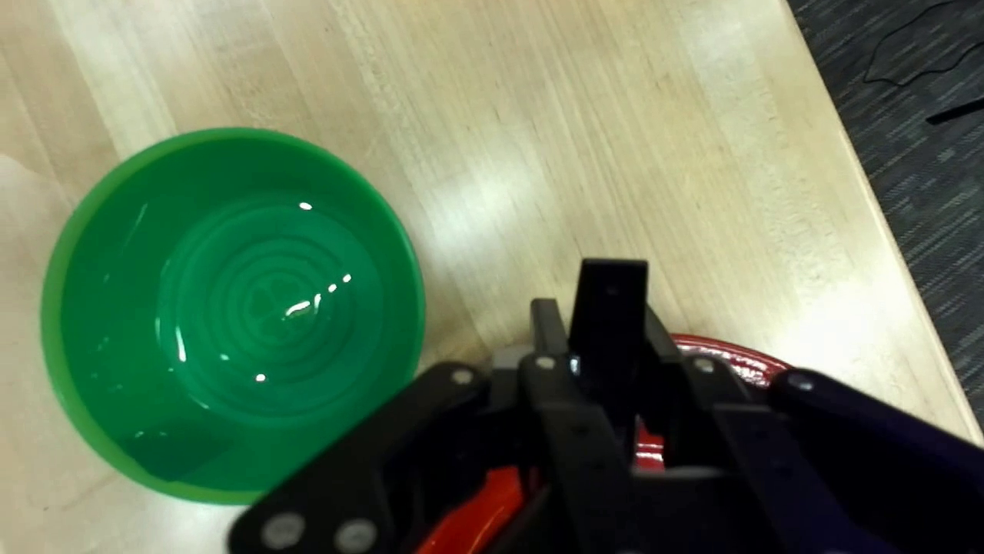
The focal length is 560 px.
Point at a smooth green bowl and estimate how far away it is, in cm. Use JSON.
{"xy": [230, 308], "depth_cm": 22.5}
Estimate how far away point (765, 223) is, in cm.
24.7
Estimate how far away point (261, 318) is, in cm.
22.7
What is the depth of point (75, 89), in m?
0.239
